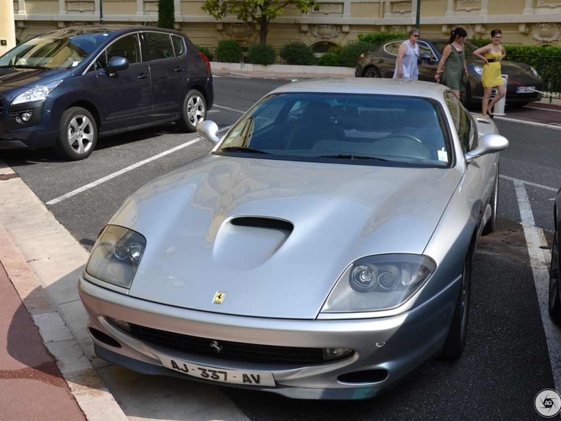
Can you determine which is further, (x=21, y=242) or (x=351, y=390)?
(x=21, y=242)

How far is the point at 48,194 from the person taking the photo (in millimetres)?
7414

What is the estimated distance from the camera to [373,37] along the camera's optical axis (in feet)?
91.4

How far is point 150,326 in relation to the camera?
10.4 feet

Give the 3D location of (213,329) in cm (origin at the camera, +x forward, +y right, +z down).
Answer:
(302, -30, 53)

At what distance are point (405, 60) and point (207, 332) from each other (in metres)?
10.2

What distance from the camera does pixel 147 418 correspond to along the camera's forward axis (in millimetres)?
3322

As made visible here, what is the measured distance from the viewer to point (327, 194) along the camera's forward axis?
373 centimetres

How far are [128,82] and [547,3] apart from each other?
1959cm

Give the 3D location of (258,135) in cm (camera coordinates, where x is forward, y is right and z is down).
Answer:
(480, -16, -53)

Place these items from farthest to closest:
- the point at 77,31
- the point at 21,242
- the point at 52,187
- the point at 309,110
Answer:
the point at 77,31, the point at 52,187, the point at 21,242, the point at 309,110

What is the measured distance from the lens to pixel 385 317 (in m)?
2.99

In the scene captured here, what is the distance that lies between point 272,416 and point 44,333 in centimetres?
164

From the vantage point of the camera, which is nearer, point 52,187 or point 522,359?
point 522,359

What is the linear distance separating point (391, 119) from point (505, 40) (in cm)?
2303

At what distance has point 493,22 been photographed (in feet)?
84.4

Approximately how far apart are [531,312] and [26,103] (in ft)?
21.1

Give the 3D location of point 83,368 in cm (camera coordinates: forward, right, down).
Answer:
(371, -107, 86)

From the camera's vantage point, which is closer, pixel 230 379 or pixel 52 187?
pixel 230 379

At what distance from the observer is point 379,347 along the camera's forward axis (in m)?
3.00

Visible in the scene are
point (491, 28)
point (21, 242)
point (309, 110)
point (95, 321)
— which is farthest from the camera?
point (491, 28)

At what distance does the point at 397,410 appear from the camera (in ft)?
11.0

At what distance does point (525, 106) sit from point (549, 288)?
13085mm
